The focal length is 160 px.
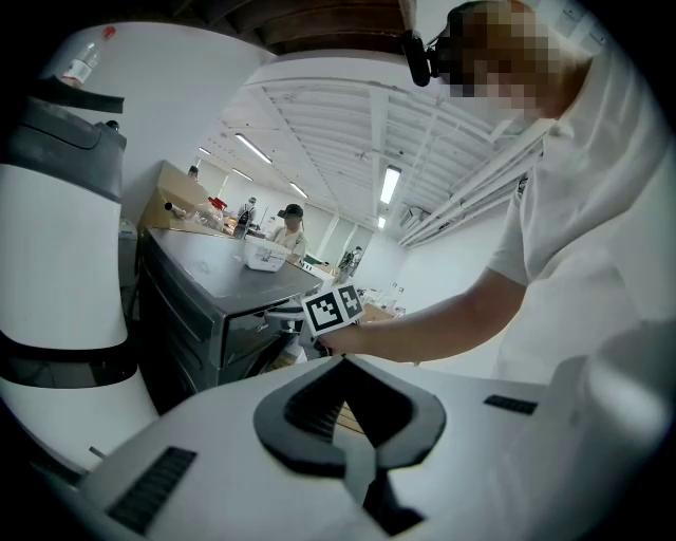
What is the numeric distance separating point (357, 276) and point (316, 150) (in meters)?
3.504

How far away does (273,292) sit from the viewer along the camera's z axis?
41.6cm

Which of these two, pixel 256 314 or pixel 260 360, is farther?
pixel 260 360

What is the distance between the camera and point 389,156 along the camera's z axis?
177.2 cm

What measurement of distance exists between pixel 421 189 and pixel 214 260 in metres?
3.036

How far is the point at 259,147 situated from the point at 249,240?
4601 mm

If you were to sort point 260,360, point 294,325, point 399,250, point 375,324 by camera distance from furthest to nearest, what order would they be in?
point 399,250 > point 260,360 > point 294,325 > point 375,324

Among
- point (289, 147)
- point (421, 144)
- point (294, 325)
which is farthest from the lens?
point (289, 147)

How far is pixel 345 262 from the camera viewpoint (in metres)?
4.862

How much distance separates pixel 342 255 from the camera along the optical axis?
4.875 meters

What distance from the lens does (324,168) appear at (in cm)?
343.3

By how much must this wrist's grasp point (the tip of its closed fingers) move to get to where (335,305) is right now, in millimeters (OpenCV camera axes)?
(-14, 0, 137)

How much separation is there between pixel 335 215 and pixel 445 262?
3.529 m

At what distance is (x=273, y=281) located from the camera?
49.1 centimetres

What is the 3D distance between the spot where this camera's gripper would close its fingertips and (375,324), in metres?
0.160

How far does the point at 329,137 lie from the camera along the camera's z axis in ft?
7.110

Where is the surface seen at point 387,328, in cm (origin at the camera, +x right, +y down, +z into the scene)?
(7.7, 9.1, 24.5)

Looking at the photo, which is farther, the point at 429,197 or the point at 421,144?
the point at 429,197

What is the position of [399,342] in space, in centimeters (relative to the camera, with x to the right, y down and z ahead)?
(9.5, 11.1, 23.0)

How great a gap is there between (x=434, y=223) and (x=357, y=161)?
1.848m

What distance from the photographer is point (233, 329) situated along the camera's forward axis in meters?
0.268

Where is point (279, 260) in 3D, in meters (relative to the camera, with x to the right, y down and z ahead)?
(-0.222, -0.043, 0.568)

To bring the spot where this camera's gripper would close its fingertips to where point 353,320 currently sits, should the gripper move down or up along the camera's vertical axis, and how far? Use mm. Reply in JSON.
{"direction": "down", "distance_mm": 25}

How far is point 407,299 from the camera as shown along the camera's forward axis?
345.2cm

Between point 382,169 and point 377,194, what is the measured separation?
0.867 metres

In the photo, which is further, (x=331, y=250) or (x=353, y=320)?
(x=331, y=250)

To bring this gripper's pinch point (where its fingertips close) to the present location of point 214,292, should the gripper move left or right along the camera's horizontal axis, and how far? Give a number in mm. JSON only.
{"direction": "left", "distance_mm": 263}
